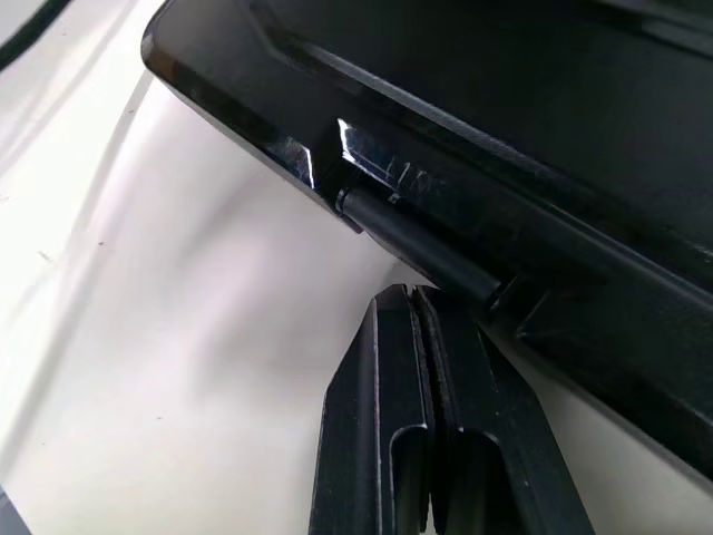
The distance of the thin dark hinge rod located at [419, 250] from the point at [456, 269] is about 7mm.
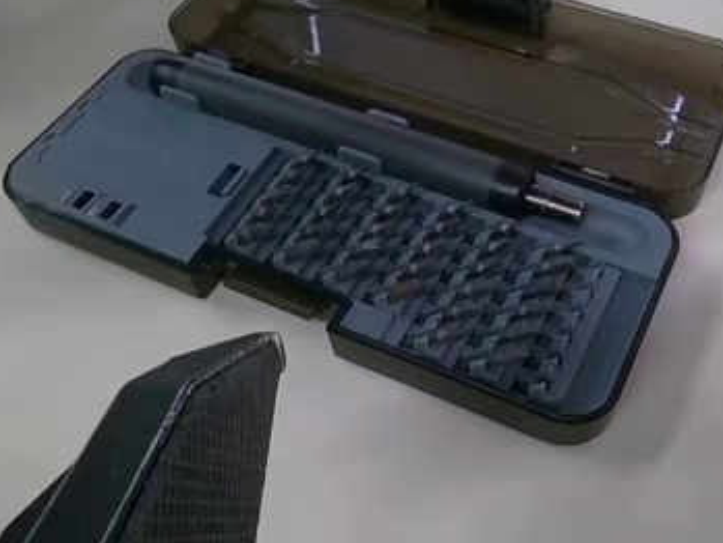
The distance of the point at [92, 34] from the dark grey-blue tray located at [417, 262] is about 186mm.
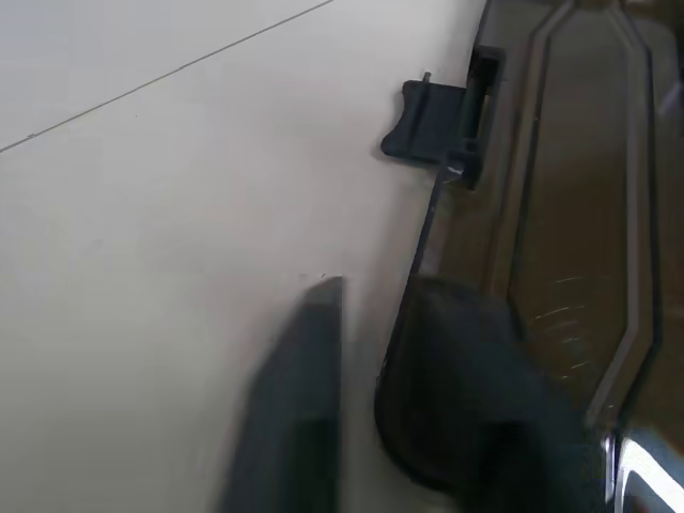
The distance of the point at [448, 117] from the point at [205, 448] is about 116mm.
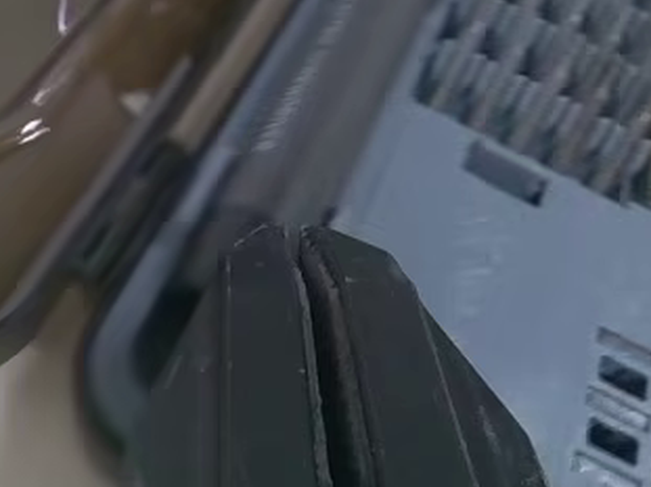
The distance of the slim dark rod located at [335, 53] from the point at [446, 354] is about 79mm.
